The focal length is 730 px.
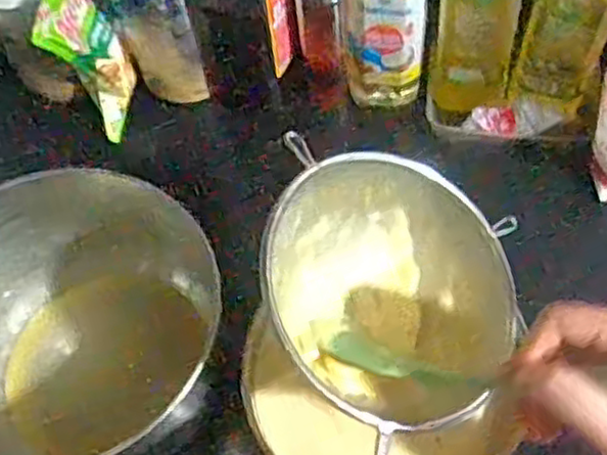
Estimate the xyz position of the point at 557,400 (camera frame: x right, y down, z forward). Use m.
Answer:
(0.122, 0.083, 0.338)

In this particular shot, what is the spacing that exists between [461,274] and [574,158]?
251 mm

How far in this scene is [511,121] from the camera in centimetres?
68.7

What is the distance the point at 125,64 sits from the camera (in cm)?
71.6

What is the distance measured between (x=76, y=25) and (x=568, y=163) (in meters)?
0.463

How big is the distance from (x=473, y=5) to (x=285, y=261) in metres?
0.317

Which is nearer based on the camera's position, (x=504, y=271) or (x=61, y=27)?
(x=504, y=271)

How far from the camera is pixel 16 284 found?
2.149 feet

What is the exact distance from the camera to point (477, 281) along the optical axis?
1.631ft

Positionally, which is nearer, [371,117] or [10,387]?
[10,387]

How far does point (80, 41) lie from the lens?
25.99 inches

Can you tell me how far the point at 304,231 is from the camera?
1.586 ft

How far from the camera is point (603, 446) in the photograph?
0.332 metres

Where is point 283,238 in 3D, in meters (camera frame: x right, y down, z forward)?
(-0.011, 0.007, 0.466)

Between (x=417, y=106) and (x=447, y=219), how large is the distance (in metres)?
0.243

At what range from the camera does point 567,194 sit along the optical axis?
68.7cm

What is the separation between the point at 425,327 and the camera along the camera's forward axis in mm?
515

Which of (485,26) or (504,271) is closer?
(504,271)

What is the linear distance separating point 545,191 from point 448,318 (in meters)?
0.246

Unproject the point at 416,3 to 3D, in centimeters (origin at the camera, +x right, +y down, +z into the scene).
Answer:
(9.8, -19.1, 62.2)

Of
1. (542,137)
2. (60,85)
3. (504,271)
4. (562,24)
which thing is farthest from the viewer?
(60,85)

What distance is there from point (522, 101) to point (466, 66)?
2.45 inches

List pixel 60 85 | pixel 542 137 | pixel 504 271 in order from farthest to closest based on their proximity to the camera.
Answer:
1. pixel 60 85
2. pixel 542 137
3. pixel 504 271
